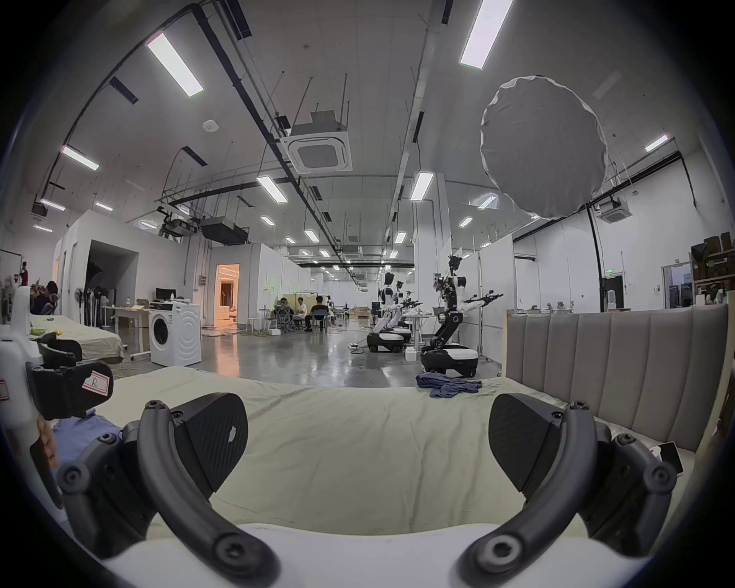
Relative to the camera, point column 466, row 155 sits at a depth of 508.2 cm.
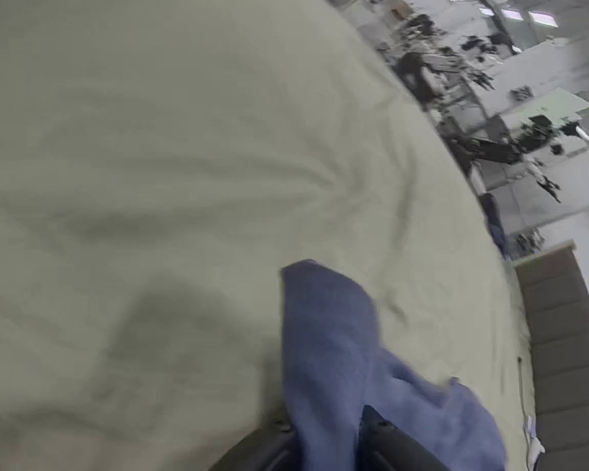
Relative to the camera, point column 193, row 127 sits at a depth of 21.1 cm.
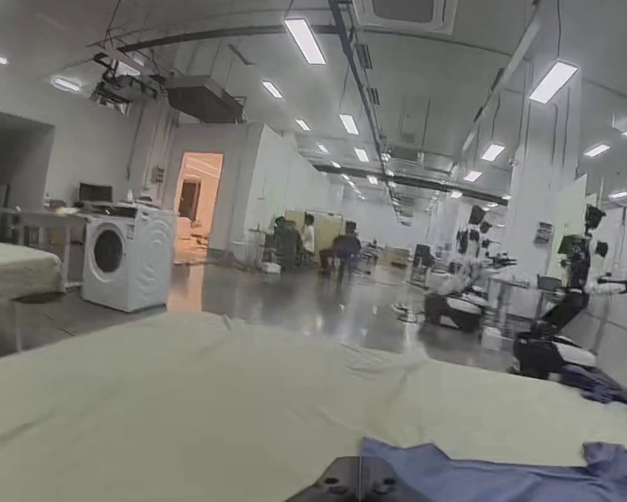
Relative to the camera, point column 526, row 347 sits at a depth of 237.7 cm.
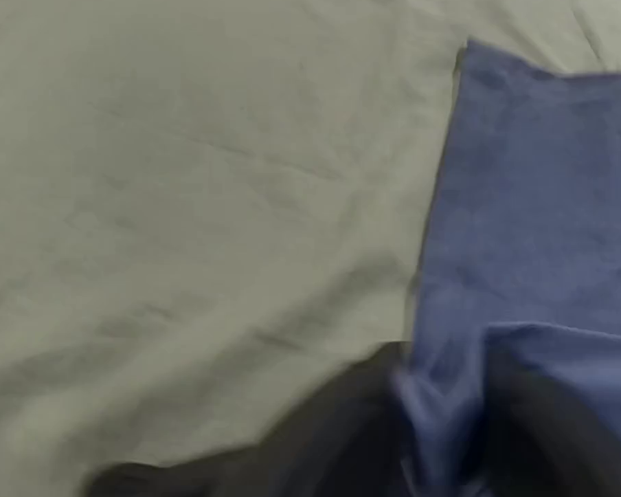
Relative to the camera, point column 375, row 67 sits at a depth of 21.9 cm.
